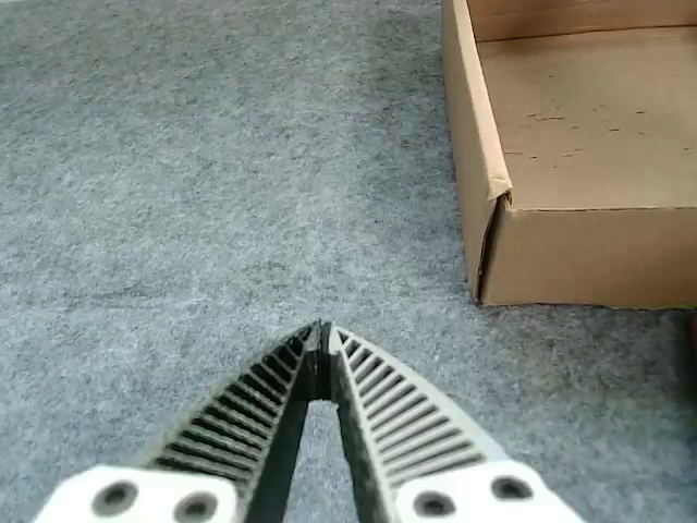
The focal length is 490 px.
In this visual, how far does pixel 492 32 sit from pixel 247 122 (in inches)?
5.79

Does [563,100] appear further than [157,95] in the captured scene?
No

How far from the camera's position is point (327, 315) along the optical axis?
19.6cm

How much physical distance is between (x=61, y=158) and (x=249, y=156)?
10.9 cm

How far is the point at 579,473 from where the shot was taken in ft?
0.503

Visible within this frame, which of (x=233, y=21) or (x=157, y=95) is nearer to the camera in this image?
(x=157, y=95)

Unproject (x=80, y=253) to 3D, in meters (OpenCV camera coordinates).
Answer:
(-0.125, -0.004, 0.231)

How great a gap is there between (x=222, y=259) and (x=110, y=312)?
0.051 meters

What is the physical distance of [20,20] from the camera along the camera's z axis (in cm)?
37.2

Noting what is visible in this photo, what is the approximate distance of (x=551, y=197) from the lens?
214 mm

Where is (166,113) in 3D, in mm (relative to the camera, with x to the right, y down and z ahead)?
(-105, -85, 283)

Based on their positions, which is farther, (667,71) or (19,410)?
(667,71)

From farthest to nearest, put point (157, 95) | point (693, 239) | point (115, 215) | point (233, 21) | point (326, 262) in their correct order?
point (233, 21) > point (157, 95) > point (115, 215) > point (326, 262) > point (693, 239)

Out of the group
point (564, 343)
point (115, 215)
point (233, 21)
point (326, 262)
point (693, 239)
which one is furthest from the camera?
point (233, 21)

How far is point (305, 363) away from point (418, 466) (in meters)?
0.042

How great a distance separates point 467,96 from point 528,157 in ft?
0.236

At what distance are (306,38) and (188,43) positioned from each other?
7.9cm

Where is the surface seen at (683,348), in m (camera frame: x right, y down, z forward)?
(0.117, 0.030, 0.172)

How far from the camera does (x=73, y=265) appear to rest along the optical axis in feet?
0.746

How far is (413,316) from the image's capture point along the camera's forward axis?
0.626 feet

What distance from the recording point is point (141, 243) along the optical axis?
23.0 cm

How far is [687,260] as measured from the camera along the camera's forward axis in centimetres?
15.4

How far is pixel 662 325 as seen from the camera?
0.581 ft
